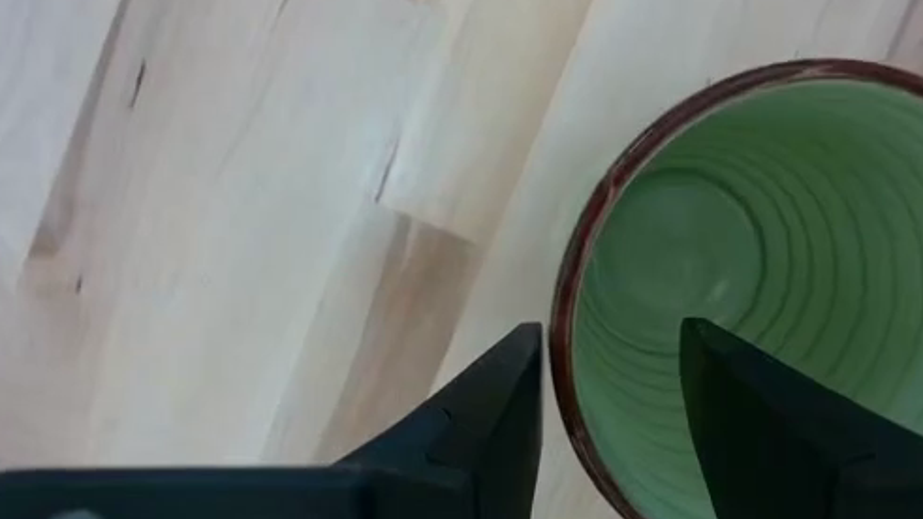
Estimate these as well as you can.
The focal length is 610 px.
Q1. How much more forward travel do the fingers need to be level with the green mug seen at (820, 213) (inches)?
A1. ~1.9 inches

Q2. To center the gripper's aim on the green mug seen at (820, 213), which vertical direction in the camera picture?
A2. Up

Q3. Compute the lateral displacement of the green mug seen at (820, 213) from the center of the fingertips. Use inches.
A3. Right: 2.2 inches

